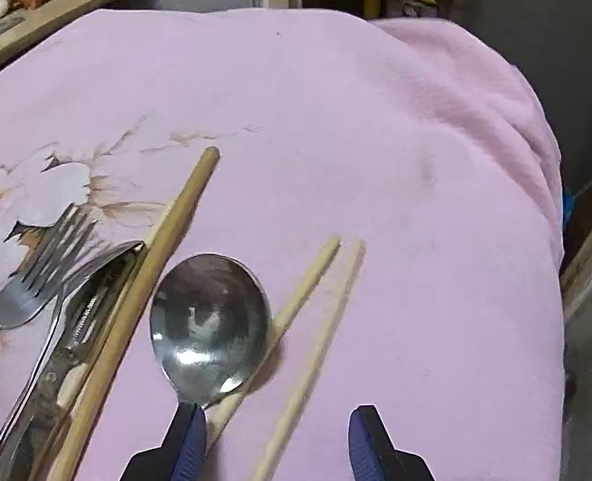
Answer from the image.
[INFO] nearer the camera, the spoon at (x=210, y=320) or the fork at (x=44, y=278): The spoon
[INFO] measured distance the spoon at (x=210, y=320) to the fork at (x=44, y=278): 9 cm
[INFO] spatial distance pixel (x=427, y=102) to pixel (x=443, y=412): 19 cm
